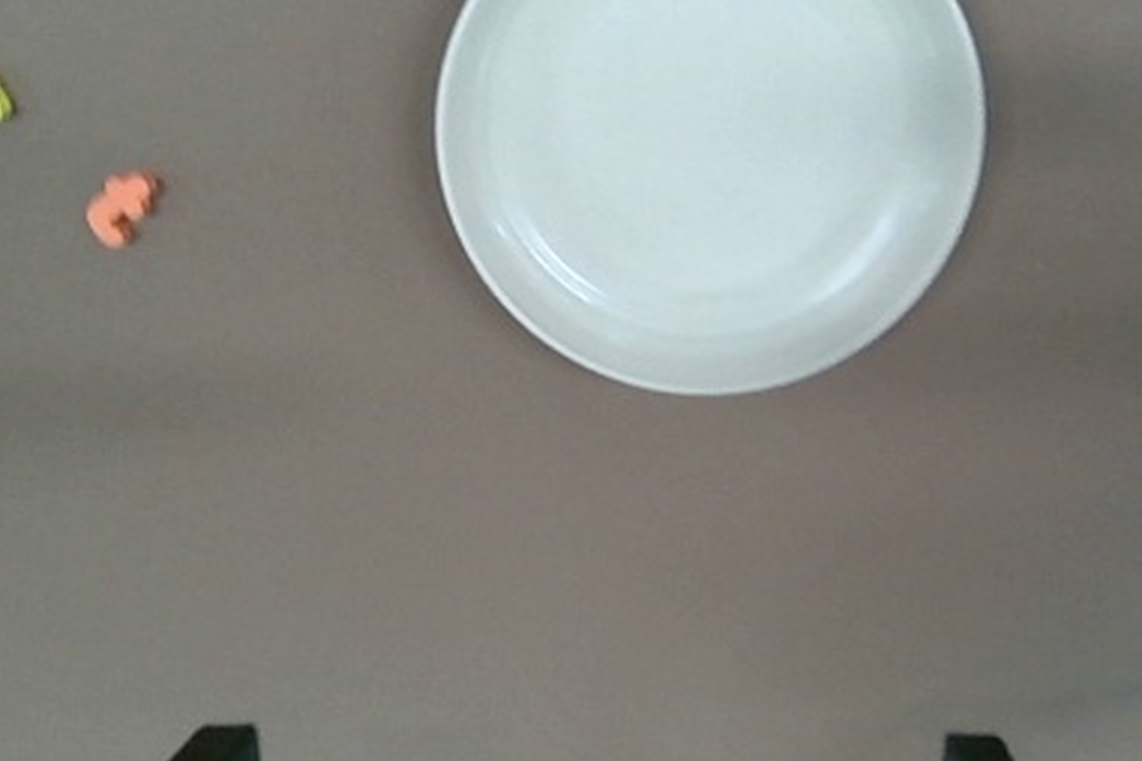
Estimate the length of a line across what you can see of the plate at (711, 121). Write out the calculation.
Actual size ≈ 19.6 cm
Edge pixels: (439, 124), (981, 124)
Size in pixels = 981 − 439 = 542 px
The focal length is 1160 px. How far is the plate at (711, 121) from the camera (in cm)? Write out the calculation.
Distance from the camera = focal length × actual size / size in pixels = 1160 × 19.6 / 542 = 41.9 cm
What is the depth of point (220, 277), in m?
0.459
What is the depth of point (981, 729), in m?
0.558
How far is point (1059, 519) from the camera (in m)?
0.514
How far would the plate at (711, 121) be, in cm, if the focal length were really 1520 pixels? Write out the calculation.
Distance from the camera = focal length × actual size / size in pixels = 1520 × 19.6 / 542 = 55.0 cm
